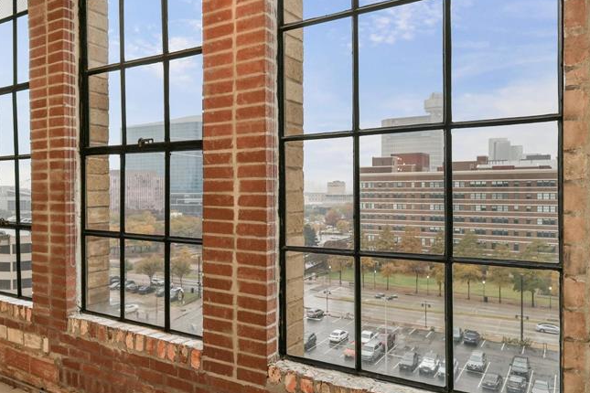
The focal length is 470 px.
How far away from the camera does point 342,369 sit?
2.10 meters

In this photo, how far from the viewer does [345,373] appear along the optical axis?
2.08 meters

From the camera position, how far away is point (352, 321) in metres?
2.08

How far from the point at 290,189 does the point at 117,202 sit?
3.79 ft

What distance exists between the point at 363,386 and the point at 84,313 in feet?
5.85

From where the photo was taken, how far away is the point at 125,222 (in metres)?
2.68

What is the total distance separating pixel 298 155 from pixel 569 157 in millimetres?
1037

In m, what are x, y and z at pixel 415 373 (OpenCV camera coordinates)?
(0.46, 0.70, 1.97)

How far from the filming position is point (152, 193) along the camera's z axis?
2.58m

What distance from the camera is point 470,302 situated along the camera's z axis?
1.87 metres

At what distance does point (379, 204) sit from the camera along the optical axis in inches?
79.8

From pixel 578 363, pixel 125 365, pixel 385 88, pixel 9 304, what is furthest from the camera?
pixel 9 304

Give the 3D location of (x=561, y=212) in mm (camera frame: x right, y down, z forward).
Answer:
(888, 52, 1750)

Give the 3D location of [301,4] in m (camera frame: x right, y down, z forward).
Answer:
(0.02, -0.90, 2.22)

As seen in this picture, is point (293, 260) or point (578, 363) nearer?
point (578, 363)

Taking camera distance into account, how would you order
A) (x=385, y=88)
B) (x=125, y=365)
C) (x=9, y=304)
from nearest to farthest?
(x=385, y=88) → (x=125, y=365) → (x=9, y=304)

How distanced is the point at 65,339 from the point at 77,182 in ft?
3.19

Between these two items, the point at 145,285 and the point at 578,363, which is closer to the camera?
the point at 578,363

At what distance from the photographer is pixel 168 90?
8.22ft

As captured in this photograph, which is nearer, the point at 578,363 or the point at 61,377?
the point at 578,363

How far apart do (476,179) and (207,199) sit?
3.80 feet

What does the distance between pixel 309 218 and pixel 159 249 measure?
0.90 m

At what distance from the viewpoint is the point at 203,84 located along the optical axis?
7.33ft
